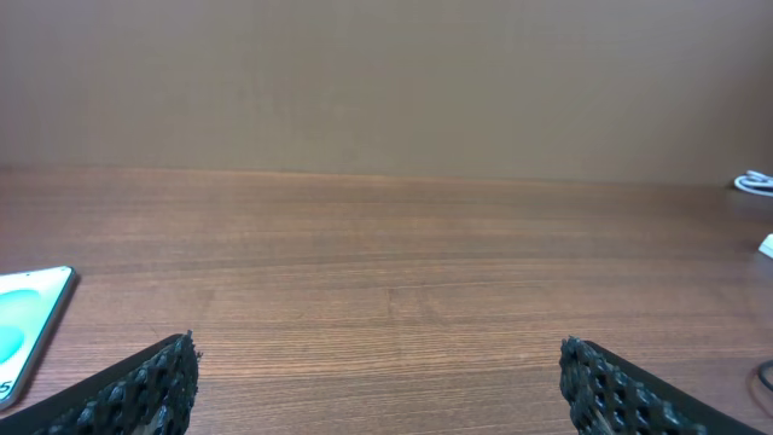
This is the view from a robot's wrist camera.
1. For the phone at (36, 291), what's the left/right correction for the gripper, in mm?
Left: 299 mm
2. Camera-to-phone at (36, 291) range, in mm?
331 mm
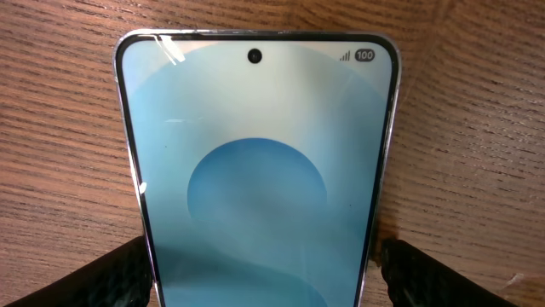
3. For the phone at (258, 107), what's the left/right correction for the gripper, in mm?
Left: 3 mm
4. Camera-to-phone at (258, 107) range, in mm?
70 mm
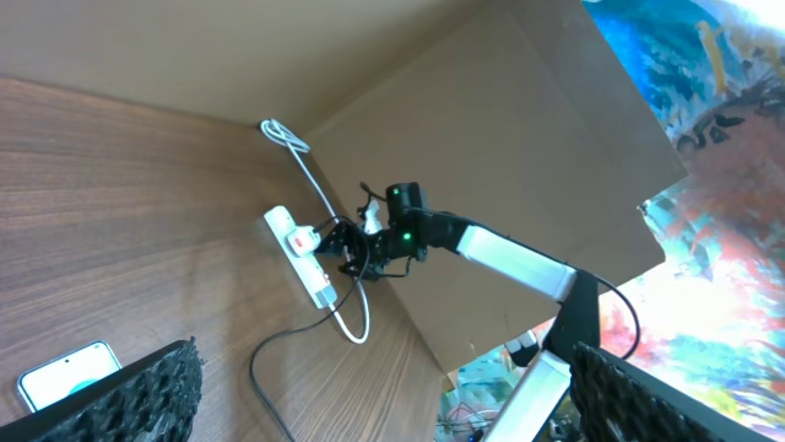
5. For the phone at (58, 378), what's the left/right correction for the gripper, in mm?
Left: 262 mm
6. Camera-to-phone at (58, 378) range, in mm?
308 mm
